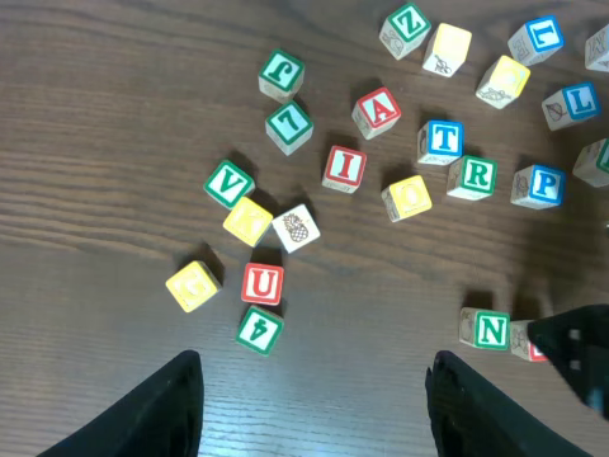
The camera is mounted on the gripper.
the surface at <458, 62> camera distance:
36.0 centimetres
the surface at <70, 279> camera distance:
35.1 centimetres
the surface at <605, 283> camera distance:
37.7 centimetres
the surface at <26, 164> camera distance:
35.8 centimetres
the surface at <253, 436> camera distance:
34.7 centimetres
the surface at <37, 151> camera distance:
36.0 centimetres
